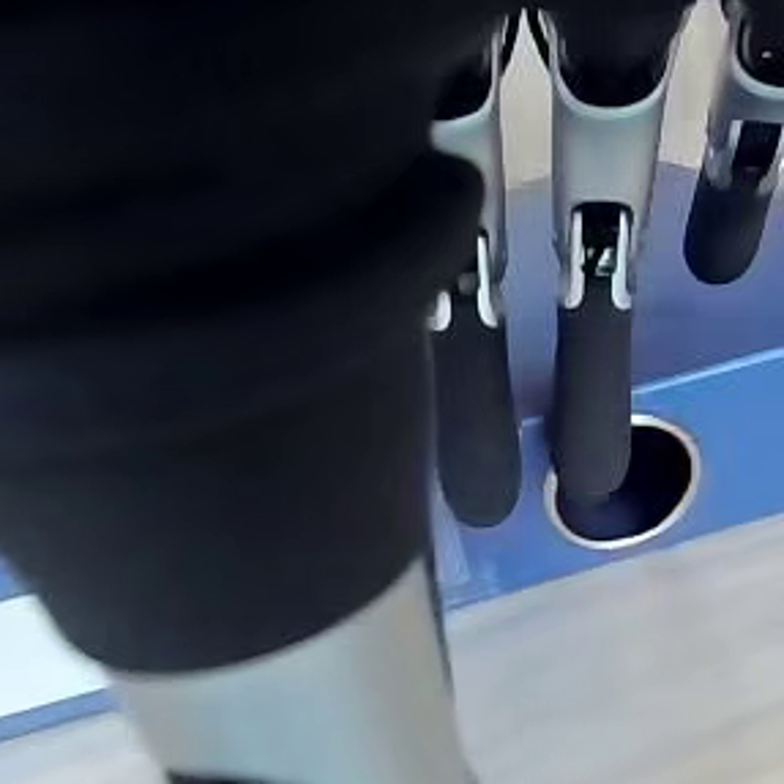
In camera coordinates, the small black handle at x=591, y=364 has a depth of 13.7 cm.
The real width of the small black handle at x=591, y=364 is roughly 1.2 cm.
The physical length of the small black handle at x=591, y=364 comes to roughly 3.8 cm.
